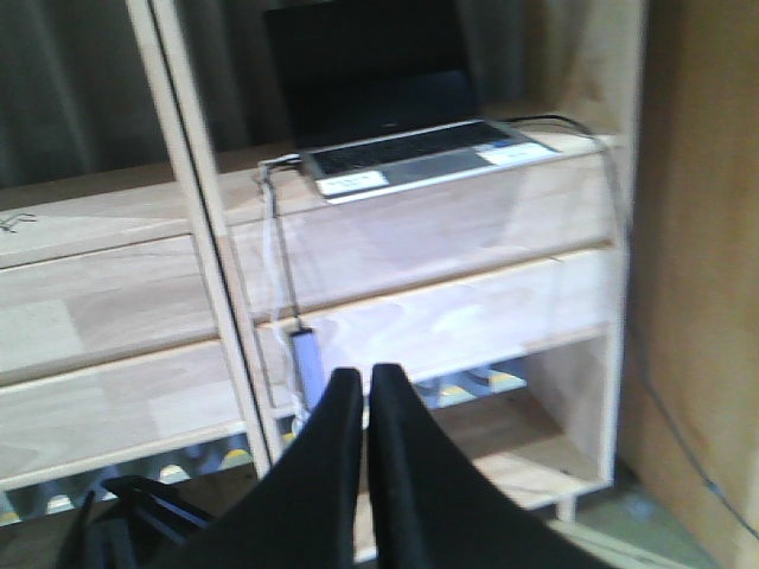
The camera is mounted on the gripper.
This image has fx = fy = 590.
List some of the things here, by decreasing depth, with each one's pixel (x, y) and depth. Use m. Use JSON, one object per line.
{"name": "black laptop", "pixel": [380, 97], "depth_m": 0.911}
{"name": "black cable", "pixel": [266, 167], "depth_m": 0.840}
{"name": "white cable", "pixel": [273, 267], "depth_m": 0.766}

